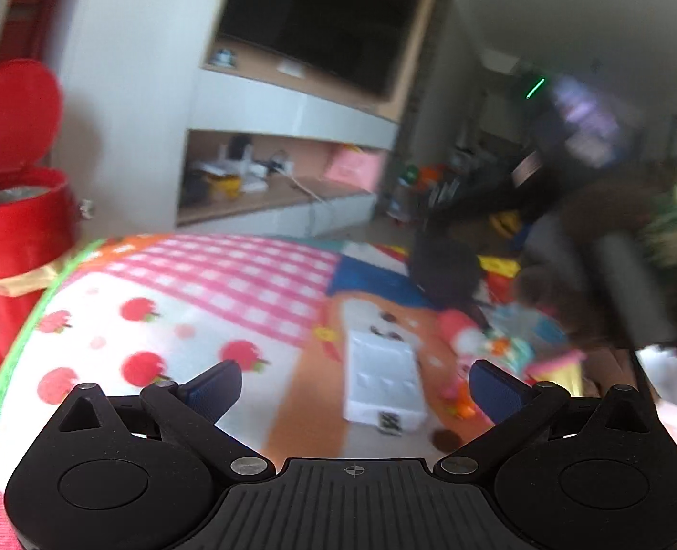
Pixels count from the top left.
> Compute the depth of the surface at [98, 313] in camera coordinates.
21.0 cm
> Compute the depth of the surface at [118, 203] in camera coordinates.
85.2 cm
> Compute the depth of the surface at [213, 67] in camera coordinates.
91.6 cm
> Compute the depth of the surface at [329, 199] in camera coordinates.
188.5 cm
